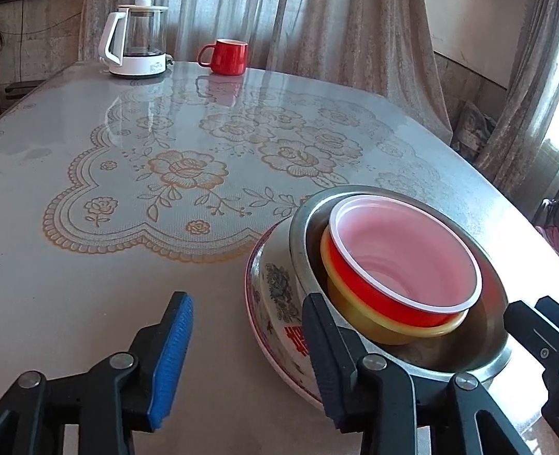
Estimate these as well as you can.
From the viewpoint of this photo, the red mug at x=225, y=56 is 687 mm away.
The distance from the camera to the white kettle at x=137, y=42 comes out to 545 mm.
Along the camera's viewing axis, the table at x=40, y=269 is 190 mm out.
